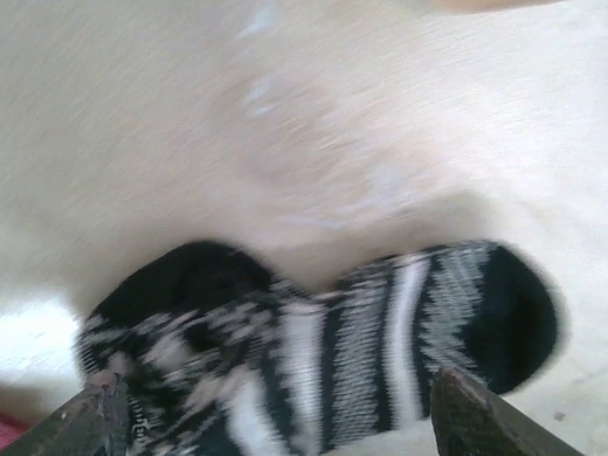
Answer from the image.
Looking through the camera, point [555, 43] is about 18.2 centimetres away.
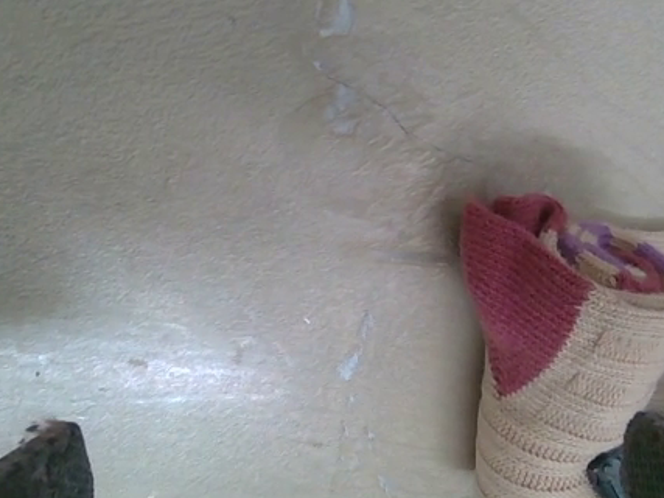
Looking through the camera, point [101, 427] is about 13.5 centimetres away.
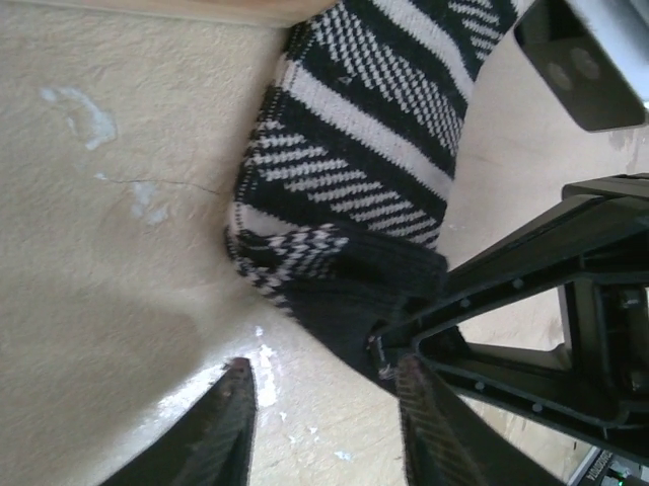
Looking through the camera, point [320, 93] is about 11.3 centimetres away.
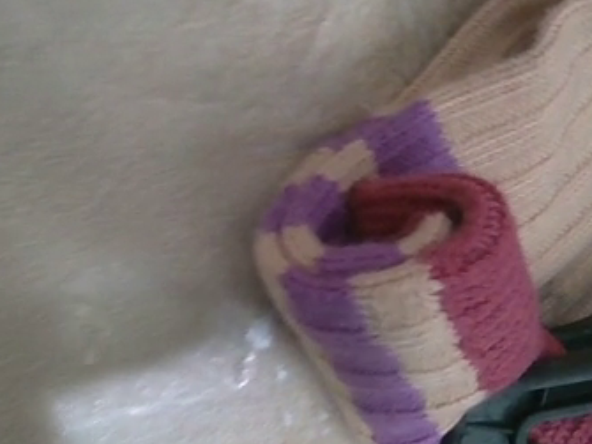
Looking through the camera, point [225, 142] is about 10.8 centimetres away.
